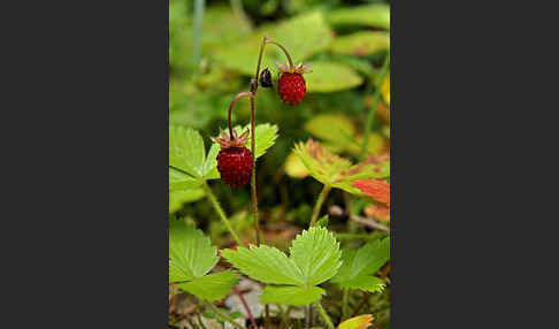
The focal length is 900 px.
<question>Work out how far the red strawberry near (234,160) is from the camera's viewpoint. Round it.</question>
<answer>around 28 cm</answer>
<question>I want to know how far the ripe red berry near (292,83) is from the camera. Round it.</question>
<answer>around 29 cm</answer>
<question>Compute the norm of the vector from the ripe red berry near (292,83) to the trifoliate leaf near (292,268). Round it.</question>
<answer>around 6 cm</answer>
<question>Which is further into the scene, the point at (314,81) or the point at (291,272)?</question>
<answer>the point at (314,81)</answer>
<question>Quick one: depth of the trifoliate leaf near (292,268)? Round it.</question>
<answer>around 28 cm</answer>
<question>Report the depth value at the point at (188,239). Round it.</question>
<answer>around 30 cm</answer>
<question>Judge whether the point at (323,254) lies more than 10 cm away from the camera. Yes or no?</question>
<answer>yes</answer>
